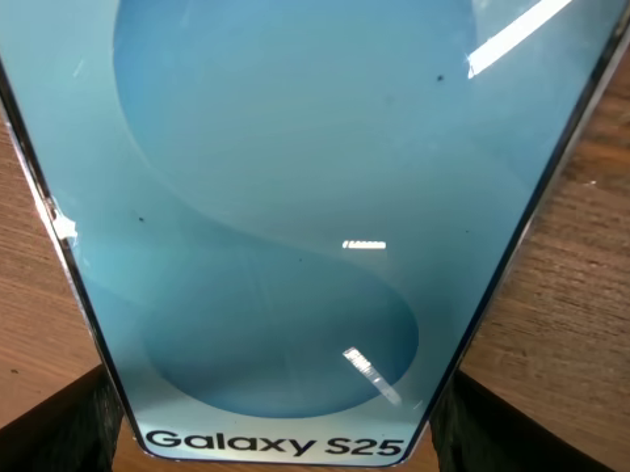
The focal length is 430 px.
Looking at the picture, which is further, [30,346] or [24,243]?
[30,346]

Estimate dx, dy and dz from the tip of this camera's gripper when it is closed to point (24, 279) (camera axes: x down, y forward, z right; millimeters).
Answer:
(-20, 32, -83)

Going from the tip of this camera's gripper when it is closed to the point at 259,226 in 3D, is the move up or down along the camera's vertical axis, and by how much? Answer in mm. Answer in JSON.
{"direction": "up", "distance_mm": 36}

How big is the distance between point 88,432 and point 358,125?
0.072m

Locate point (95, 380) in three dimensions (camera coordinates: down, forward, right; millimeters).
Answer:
(28, 79, -43)

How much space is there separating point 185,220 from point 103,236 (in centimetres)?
1.4

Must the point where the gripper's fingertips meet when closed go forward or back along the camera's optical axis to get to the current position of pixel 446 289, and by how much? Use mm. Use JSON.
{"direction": "back", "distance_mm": 24}

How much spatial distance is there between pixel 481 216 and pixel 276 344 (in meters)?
0.040

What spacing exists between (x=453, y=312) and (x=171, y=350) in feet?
0.166

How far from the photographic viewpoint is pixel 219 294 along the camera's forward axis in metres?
0.069

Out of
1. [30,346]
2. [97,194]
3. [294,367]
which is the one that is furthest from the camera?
[30,346]

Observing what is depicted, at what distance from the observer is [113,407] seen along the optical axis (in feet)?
0.281

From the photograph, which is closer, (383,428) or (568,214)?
(568,214)

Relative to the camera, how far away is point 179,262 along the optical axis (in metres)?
0.066

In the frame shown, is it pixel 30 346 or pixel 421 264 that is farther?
pixel 30 346

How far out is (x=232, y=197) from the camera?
5.9cm

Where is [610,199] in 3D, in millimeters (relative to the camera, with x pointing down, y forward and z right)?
(-6, 69, 46)

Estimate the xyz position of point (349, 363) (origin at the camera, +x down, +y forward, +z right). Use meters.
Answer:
(0.024, 0.080, 0.006)

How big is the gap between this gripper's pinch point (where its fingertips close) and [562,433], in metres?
0.073

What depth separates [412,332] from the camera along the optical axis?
75 mm

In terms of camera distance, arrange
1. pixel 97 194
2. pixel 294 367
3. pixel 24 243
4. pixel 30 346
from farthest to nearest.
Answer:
pixel 30 346 → pixel 24 243 → pixel 294 367 → pixel 97 194

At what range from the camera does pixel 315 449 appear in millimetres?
96

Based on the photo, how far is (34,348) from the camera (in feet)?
0.513

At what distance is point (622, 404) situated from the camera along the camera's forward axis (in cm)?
9.9

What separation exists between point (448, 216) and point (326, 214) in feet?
0.058

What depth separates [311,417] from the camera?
0.294ft

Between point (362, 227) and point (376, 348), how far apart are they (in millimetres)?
26
